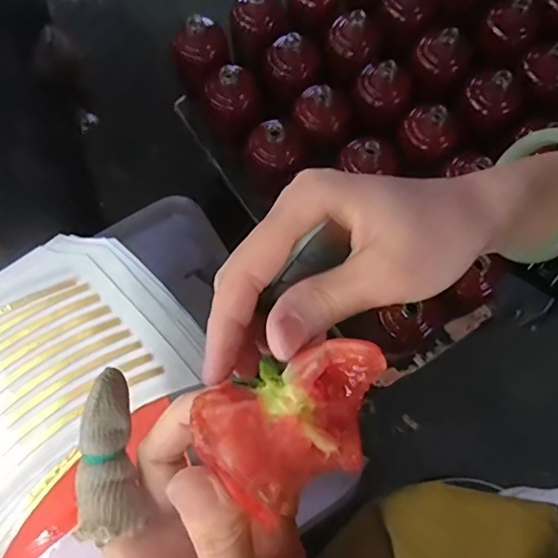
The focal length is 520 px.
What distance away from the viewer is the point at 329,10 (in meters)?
0.80

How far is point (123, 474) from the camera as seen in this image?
21.3 cm

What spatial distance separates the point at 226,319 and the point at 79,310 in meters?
0.25

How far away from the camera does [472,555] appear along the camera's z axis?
17.86 inches

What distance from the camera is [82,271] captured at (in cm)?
41.5

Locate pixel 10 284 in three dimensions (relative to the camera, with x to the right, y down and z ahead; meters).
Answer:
(-0.212, 0.004, 0.412)

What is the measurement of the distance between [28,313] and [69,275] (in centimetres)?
4.4

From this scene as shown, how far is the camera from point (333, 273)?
20.8 cm

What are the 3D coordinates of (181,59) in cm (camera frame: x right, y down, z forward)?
(-14.1, -32.0, 75.8)

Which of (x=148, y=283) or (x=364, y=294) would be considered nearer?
(x=364, y=294)

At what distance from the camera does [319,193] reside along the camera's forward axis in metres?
0.20

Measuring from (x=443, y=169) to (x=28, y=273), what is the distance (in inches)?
21.58

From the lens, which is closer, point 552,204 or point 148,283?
point 552,204

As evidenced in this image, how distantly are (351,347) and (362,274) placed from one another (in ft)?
0.10

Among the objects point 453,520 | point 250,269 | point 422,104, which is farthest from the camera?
point 422,104

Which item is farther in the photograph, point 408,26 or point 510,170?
point 408,26

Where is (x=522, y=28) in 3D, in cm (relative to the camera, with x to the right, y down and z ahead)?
(35.4, -36.5, 75.8)

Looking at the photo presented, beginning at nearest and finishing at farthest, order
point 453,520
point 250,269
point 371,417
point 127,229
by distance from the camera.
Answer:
point 250,269
point 453,520
point 127,229
point 371,417

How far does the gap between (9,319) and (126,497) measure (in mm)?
256

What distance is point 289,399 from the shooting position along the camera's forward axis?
0.595 feet

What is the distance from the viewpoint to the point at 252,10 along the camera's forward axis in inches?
29.72

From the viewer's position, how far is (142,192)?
3.912 feet

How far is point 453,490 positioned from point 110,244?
1.259 feet
